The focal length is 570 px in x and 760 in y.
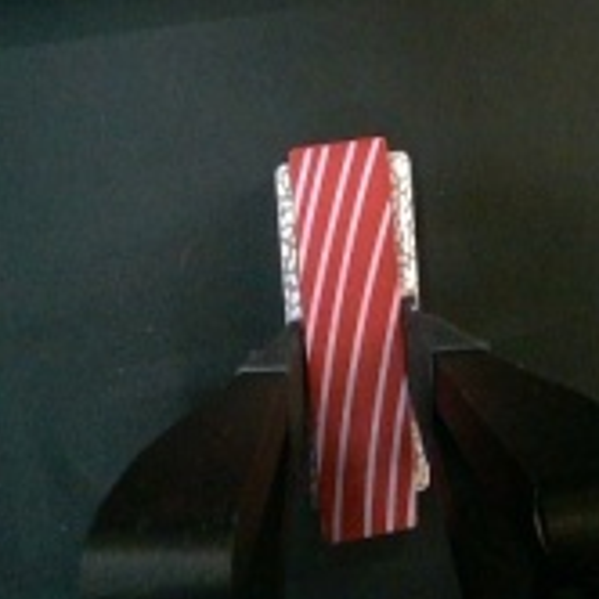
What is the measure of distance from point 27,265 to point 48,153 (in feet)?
0.078

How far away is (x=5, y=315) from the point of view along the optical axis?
160mm

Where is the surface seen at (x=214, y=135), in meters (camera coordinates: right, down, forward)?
(-0.023, -0.034, 0.158)

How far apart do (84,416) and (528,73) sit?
149 millimetres

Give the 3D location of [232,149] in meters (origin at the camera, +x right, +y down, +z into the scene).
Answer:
(-0.018, -0.032, 0.159)

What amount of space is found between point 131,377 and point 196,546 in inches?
3.84

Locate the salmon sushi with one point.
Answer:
(355,225)

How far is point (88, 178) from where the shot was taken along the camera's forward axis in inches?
6.22

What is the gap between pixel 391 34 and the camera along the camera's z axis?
15.8 centimetres

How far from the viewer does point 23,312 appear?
16.1cm

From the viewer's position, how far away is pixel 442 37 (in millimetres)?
159

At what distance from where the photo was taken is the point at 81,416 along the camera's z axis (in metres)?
0.164

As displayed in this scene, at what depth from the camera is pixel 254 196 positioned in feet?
0.527

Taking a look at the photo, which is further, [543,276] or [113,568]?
[543,276]

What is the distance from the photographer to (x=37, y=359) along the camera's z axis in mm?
162

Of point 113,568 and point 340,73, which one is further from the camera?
point 340,73

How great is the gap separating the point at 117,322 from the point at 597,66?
0.153 m
